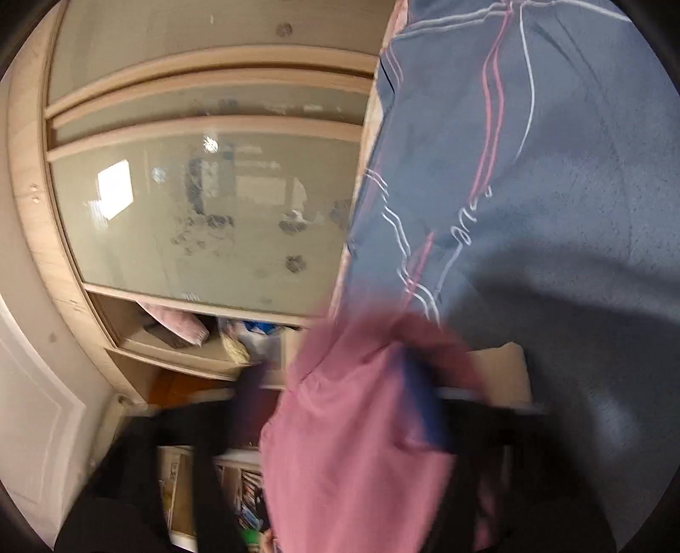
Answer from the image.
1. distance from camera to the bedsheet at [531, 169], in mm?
109 mm, roughly.
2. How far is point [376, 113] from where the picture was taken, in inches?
Maybe 19.3 in.
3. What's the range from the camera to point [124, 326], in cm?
That's 137.4 cm.
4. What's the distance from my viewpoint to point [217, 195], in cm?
It's about 77.1 cm away.
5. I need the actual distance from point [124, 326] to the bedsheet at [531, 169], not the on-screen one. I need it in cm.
About 207.7 cm apart.
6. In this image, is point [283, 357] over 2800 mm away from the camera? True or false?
False.
